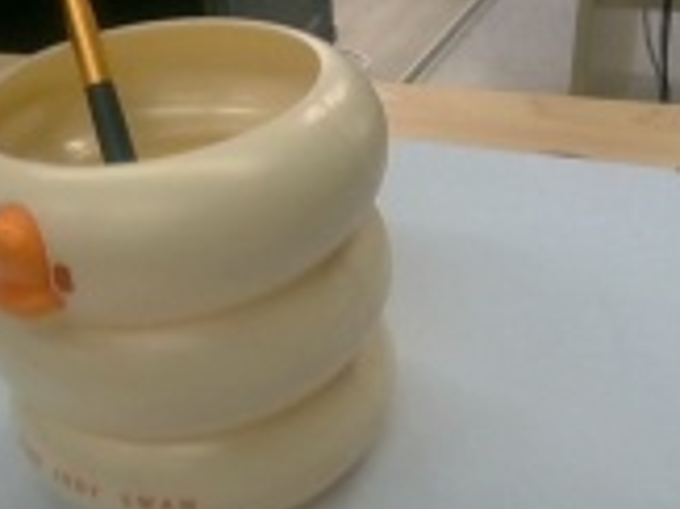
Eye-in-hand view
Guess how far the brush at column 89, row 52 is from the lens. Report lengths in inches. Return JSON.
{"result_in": 8.8}
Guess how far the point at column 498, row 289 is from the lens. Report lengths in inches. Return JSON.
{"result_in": 11.7}
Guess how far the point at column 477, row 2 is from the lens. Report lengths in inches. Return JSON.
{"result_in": 105.5}
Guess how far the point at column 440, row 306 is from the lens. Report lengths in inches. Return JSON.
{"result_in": 11.4}
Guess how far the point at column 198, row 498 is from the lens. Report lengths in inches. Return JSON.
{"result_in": 8.1}
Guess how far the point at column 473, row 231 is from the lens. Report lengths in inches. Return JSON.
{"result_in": 12.9}
